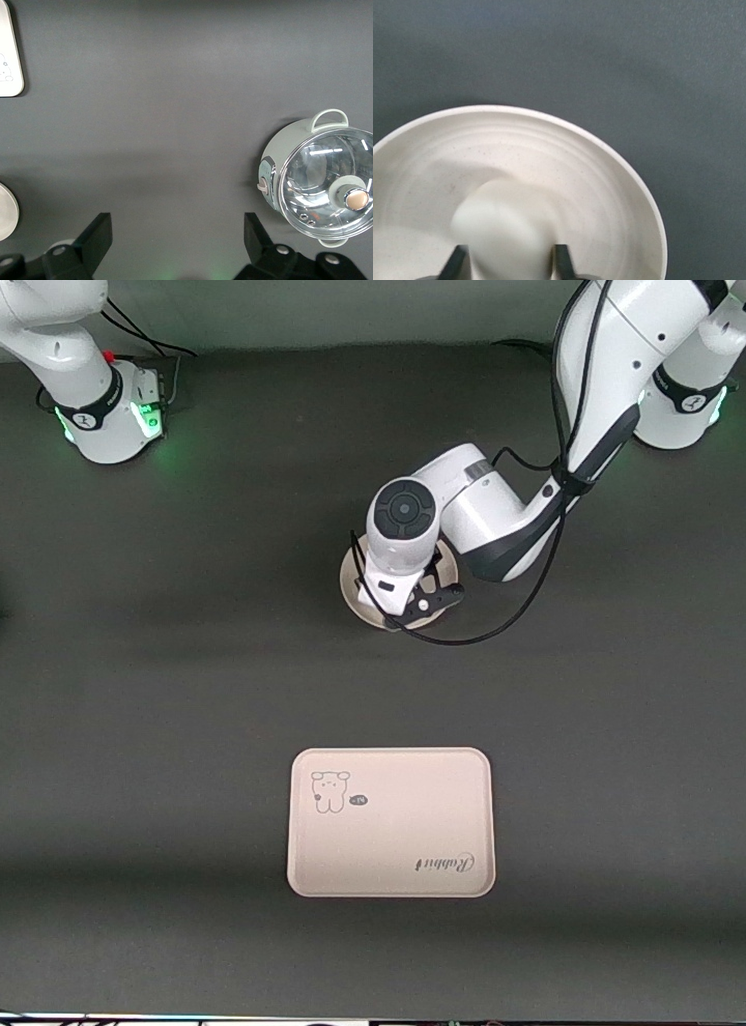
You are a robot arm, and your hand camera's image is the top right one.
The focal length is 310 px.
**What's the move from fingertips to the white bun at column 502, row 230, per gripper axis, in metres?**
0.005m to the left, 0.023m up, 0.004m forward.

**How far away from the viewer does the round cream plate at column 403, row 178 sit, in metres?**
0.181m.

**Report the horizontal and vertical correction that brings the gripper in line with the round cream plate at column 403, row 178. I need it in metres.**
0.067m to the left, 0.049m up.

